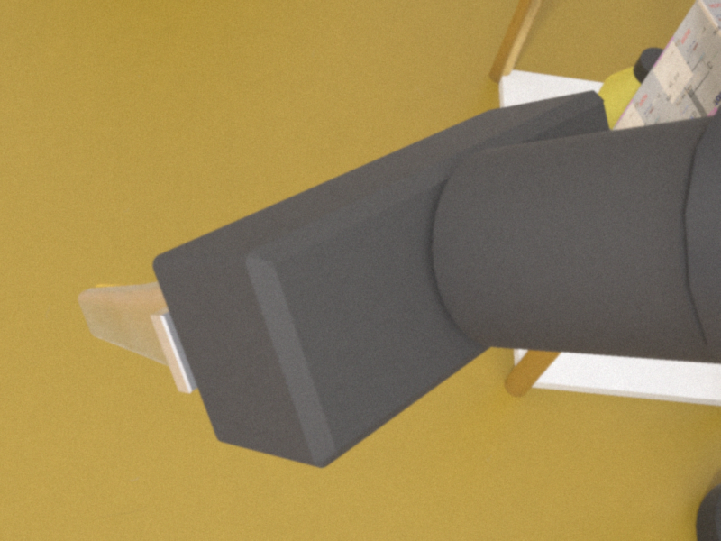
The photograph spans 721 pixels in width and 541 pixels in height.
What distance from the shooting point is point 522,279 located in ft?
0.548

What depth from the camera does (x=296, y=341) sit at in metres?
0.163

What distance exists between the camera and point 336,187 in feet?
0.667

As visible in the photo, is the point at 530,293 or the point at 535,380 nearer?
the point at 530,293

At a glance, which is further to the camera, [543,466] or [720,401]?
[720,401]

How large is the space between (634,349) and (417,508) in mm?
444

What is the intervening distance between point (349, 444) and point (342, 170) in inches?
21.64

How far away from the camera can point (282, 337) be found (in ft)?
0.535

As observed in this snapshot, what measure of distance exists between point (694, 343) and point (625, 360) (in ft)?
1.722

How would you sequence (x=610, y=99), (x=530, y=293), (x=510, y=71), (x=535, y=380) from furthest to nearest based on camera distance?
(x=510, y=71) > (x=610, y=99) > (x=535, y=380) > (x=530, y=293)

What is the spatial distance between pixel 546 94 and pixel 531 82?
0.018 meters

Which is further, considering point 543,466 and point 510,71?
point 510,71

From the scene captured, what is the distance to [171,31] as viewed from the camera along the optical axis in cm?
75.5

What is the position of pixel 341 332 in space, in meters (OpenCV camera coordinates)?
(-0.004, 0.012, 0.170)

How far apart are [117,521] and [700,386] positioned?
0.434 m

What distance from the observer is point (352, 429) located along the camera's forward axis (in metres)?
0.172

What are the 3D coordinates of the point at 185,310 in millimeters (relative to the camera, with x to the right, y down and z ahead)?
(-38, 9, 184)

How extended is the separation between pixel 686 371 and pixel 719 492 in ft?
0.329

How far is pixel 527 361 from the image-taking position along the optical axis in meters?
0.590

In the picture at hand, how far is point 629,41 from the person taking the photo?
2.759ft

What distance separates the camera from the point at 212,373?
0.611ft

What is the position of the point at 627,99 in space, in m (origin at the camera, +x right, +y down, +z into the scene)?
(0.201, -0.128, 0.639)

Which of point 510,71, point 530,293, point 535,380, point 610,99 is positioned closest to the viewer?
point 530,293
